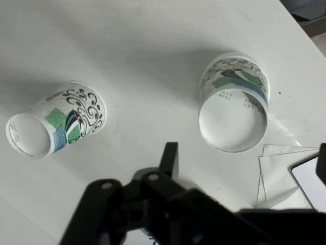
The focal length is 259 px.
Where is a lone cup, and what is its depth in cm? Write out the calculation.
Pixel: (77, 113)
Opposite edges: (43, 98), (68, 144)
Size in the image = √((68 - 43)² + (144 - 98)²) = 52 px
Actual size ≈ 6.7 cm
Distance = focal length × actual size / size in the image = 259 × 6.7 / 52 = 33.4 cm
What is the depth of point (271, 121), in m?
0.38
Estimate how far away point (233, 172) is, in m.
0.42
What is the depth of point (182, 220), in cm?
9.0
